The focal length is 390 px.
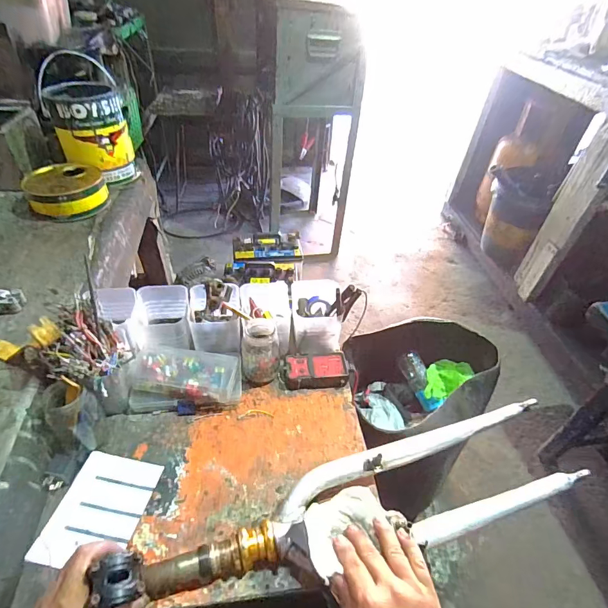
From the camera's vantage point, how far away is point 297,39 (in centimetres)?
127.1

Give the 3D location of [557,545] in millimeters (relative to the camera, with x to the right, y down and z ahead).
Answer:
(623, 593, 938)

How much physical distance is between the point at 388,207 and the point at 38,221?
183.5 cm

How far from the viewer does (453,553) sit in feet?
2.972

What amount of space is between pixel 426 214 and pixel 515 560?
69.90 inches

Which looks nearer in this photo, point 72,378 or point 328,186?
point 72,378

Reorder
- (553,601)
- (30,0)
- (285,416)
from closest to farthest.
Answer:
(285,416) < (553,601) < (30,0)

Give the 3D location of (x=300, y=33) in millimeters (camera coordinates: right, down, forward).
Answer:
(-10, -847, 1264)

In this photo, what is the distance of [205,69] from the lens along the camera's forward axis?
2148 millimetres

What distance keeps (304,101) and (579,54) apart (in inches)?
44.12

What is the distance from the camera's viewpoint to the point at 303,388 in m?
0.666

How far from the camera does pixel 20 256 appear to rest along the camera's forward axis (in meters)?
0.794

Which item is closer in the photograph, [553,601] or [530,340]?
[553,601]

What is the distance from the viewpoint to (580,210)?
1328 mm

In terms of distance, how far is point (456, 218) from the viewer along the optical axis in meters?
2.141

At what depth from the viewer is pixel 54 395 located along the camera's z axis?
20.81 inches

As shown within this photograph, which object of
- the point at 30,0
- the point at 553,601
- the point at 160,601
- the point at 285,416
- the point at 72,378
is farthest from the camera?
the point at 30,0

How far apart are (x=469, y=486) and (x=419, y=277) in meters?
0.944

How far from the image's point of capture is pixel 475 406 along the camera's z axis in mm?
803

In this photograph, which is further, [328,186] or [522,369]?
[328,186]

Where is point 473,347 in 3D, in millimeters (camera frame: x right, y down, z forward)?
(404, 104, 924)

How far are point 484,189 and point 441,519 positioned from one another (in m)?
1.850

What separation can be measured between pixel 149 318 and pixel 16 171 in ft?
1.939
